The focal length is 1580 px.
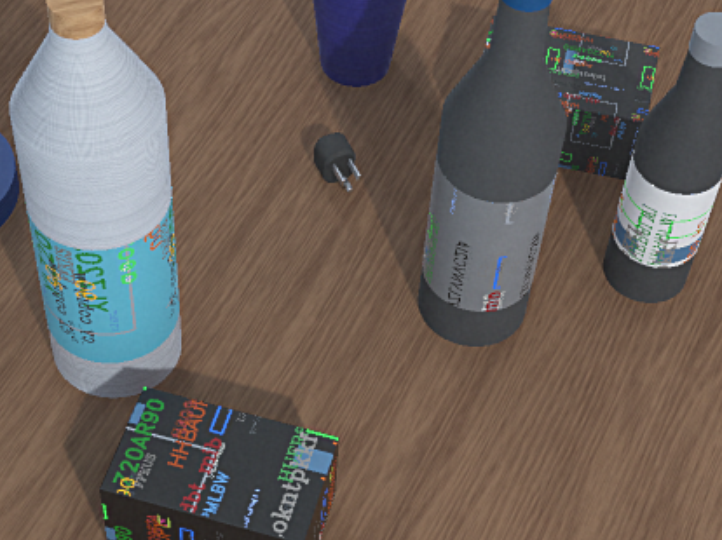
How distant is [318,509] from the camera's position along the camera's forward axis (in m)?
0.935

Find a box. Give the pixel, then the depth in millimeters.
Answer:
(220, 492), 922 millimeters

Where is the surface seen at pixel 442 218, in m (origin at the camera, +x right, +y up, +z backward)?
(0.052, 0.033, -1.008)

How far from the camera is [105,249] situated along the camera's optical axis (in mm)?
925

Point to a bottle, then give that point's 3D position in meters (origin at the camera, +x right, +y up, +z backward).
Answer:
[496,169], at (0.081, 0.060, -0.947)

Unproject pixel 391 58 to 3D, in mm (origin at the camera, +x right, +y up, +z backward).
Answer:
(24, 166, -1244)

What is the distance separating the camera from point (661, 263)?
108.4cm

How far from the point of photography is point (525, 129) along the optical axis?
3.062 feet

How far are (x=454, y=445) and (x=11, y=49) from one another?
1.617ft

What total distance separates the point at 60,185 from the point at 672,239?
0.419m

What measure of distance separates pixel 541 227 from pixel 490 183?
0.073 m

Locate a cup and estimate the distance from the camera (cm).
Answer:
(358, 21), 117.4 cm

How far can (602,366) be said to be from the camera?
1.082 metres

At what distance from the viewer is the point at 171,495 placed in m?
0.919

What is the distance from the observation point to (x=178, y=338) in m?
1.054

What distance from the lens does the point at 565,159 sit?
1187 mm
